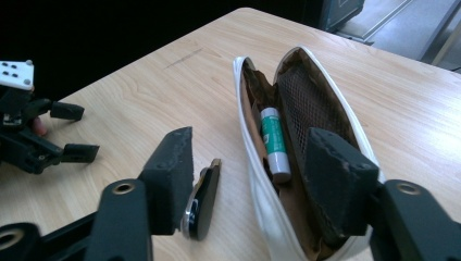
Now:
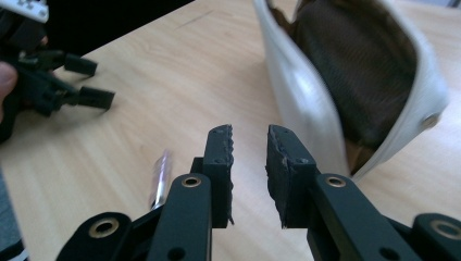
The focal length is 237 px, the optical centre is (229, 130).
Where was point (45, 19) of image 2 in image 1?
[30, 86]
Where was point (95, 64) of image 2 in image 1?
[82, 109]
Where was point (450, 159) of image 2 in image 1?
hidden
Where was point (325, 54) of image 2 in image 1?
[299, 131]
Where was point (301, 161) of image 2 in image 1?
on the gripper
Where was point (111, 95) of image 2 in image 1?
[95, 148]
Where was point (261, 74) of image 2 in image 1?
hidden
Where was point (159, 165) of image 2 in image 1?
hidden
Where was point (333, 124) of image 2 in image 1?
[291, 239]
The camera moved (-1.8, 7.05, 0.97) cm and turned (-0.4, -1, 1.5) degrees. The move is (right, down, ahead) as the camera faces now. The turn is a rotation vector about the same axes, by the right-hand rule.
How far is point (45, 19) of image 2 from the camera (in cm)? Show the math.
In image 1: (30, 86)
Lens distortion: small
With the camera's turn undone = (30, 86) rotated by (0.4, 1, -1.5) degrees = (36, 90)
Disparity in y = 90 - 19 = 71 px
Pixels from centre = 90 - 130 = -40 px
Depth = (focal length * move down - pixels from centre * move ahead) / disparity = (237 * 7.05 - (-40) * 0.97) / 71 = (1670.85 - (-38.8)) / 71 = 1709.65 / 71 = 24.1 cm
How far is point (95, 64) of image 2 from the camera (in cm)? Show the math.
In image 1: (82, 109)
Lens distortion: small
With the camera's turn undone = (82, 109) rotated by (0.4, 1, -1.5) degrees = (87, 111)
Disparity in y = 111 - 64 = 47 px
Pixels from centre = 111 - 130 = -19 px
Depth = (focal length * move down - pixels from centre * move ahead) / disparity = (237 * 7.05 - (-19) * 0.97) / 47 = (1670.85 - (-18.43)) / 47 = 1689.28 / 47 = 35.9 cm
